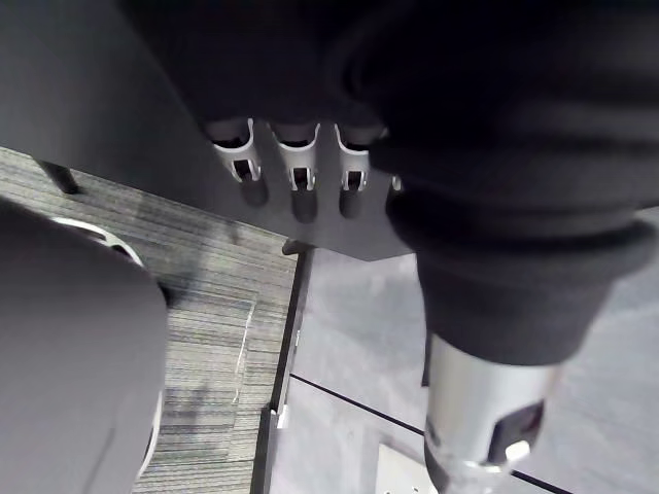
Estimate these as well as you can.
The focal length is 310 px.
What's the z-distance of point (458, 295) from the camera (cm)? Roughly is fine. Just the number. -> 6
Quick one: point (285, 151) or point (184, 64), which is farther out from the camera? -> point (285, 151)
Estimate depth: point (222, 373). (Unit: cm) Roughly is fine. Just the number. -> 61
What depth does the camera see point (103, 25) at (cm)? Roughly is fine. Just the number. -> 16
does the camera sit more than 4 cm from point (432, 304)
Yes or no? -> Yes.
